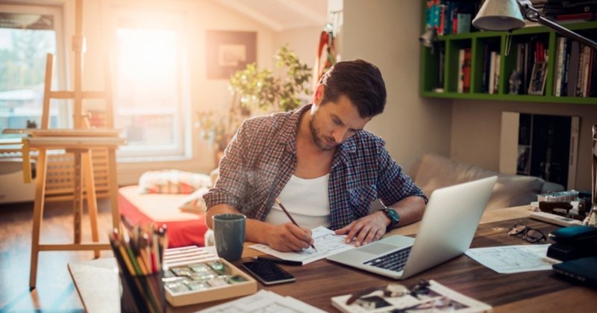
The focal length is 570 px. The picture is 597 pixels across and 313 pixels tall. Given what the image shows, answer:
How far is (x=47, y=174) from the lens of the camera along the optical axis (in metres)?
5.52

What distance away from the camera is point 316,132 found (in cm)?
191

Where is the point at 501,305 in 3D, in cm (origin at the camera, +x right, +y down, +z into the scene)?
(41, 30, 116)

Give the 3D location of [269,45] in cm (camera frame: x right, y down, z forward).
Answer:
(-34, -127, 656)

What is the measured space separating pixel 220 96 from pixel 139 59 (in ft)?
3.16

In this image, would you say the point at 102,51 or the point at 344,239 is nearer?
the point at 344,239

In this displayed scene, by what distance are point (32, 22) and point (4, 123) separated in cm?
103

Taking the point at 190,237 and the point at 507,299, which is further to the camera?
the point at 190,237

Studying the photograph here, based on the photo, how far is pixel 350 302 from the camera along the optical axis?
112 cm

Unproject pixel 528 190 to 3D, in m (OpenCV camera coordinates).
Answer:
(1.17, 0.17, 2.90)

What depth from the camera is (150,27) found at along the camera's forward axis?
611 centimetres

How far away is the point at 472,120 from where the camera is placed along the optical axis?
368 cm

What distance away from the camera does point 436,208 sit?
4.13 ft

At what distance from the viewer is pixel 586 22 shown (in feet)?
8.68

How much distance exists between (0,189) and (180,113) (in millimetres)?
2000

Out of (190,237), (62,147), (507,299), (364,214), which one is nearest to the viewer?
(507,299)

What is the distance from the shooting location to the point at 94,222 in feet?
12.1

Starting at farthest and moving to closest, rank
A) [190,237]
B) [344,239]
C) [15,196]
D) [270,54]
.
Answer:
[270,54]
[15,196]
[190,237]
[344,239]

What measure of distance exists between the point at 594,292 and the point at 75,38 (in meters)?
3.03

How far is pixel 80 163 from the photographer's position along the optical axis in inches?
136

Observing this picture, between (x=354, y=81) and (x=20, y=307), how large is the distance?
234 centimetres

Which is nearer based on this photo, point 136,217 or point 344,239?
point 344,239

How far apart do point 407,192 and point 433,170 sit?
1.50 meters
